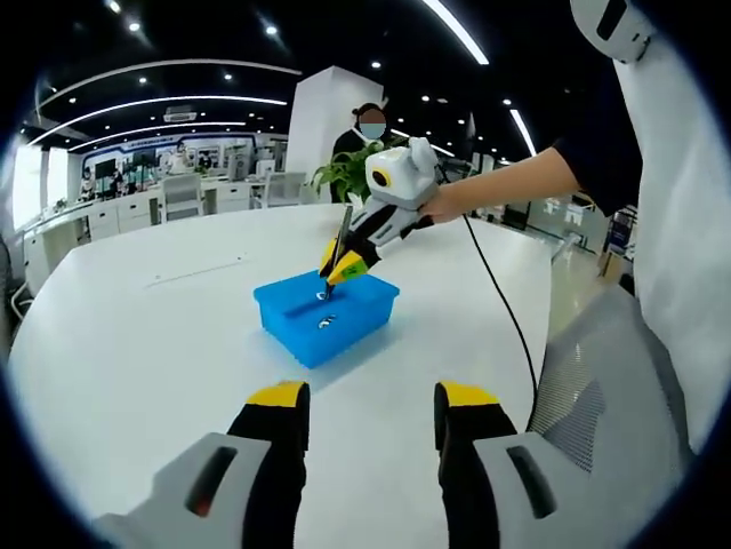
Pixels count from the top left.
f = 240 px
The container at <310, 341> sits 22.7 cm from the camera.
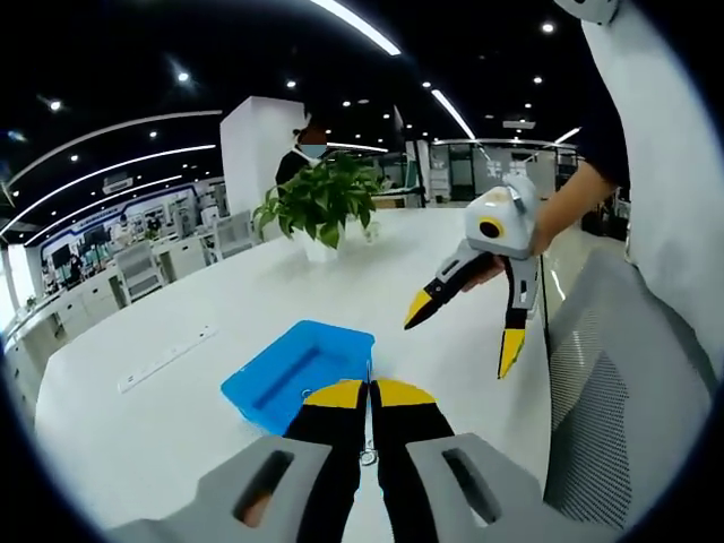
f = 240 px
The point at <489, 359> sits 28.2 cm from the camera.
